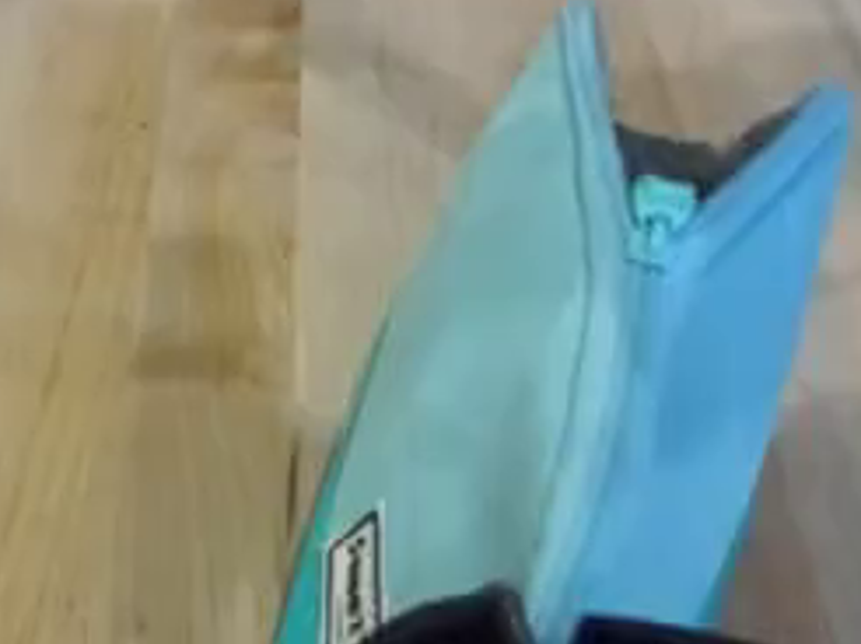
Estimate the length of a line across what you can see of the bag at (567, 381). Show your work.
Physical size: about 8.6 cm
Edge pixels: (385, 321), (764, 447)
Size in pixels = sqrt((764 - 385)^2 + (447 - 321)^2) = 399 px
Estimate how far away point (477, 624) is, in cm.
16.4
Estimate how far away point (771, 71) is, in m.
0.486
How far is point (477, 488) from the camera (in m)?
0.226
